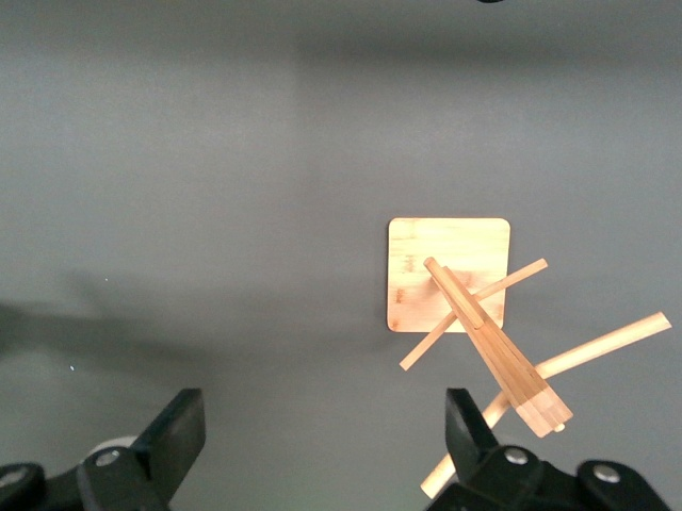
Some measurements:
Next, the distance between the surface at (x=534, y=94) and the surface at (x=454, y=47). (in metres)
Roughly 0.120 m
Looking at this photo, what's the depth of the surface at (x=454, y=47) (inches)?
Roughly 20.7 in
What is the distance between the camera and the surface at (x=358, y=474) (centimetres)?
Roughly 64.3 cm
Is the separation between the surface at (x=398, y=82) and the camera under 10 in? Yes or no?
No
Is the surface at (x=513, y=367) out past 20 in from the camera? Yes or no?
No
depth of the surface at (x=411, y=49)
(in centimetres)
Roughly 52.9 cm
